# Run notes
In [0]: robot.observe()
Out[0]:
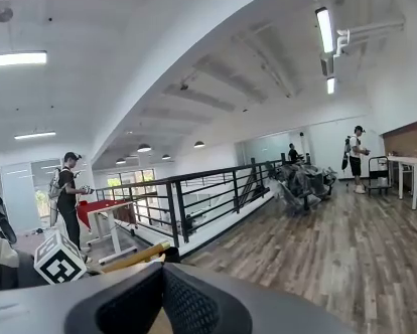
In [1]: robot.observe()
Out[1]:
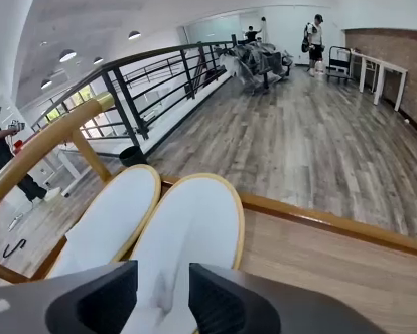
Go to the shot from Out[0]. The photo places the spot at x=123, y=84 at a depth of 2.25 m.
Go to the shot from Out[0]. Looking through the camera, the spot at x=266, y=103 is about 5.97 m away.
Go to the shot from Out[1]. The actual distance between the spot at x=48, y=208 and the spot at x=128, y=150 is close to 1.30 m.
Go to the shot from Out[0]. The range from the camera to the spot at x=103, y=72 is 2.69 m.
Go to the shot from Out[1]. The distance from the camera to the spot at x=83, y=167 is 1.69 m.
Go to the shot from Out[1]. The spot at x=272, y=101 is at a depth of 2.27 m.
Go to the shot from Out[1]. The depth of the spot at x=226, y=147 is 1.49 m.
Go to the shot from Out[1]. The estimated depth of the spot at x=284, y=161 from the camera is 1.24 m.
